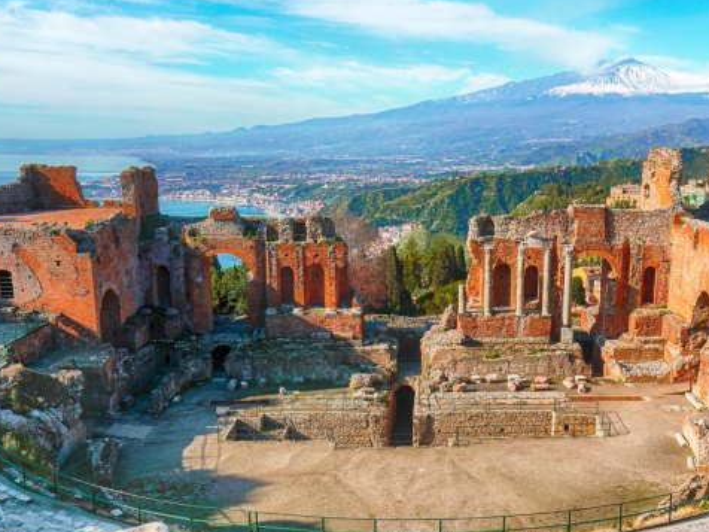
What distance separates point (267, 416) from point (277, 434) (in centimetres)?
76

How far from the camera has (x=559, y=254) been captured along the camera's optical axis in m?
31.0

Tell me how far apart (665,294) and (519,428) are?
37.3 feet

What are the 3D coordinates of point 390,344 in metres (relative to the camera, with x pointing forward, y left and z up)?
(29.87, -1.50, -3.21)

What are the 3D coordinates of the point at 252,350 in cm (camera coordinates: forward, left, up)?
(2887, 387, -328)

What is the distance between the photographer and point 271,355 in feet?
94.0

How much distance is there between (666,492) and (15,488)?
592 inches

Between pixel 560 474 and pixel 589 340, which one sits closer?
pixel 560 474

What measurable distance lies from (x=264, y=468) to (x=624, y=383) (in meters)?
14.5

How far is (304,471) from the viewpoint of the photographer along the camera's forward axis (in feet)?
65.2

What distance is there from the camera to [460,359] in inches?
1096

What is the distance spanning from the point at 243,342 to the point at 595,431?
551 inches

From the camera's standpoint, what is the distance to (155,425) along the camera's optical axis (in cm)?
2424

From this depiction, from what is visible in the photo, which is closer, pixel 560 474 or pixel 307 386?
pixel 560 474

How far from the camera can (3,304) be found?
26.6 meters

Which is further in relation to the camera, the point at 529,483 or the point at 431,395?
the point at 431,395

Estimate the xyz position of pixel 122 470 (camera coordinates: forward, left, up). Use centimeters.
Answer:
(2041, 618, -551)

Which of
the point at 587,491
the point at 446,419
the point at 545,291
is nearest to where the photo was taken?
the point at 587,491

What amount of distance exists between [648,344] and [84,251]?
845 inches

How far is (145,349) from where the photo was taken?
1143 inches

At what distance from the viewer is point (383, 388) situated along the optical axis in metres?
27.2

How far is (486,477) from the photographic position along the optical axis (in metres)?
19.3

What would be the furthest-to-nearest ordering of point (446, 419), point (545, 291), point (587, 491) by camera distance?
point (545, 291)
point (446, 419)
point (587, 491)
